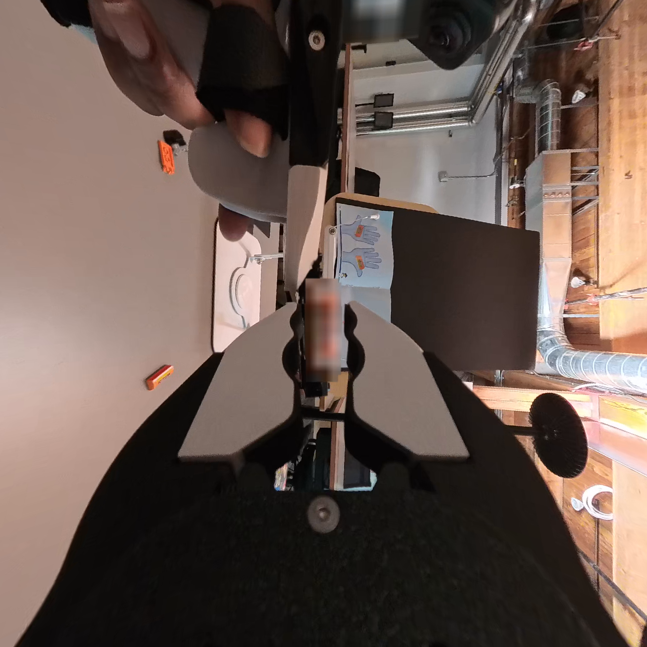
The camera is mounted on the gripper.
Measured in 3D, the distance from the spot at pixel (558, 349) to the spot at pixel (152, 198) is 3.35 meters.
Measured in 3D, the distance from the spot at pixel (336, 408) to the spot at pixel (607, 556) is 3.50 meters.
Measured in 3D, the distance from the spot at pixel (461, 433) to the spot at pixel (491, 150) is 5.86 meters.
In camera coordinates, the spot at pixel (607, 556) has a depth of 2.81 meters.
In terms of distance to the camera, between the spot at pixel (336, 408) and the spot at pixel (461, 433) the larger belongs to the spot at pixel (336, 408).
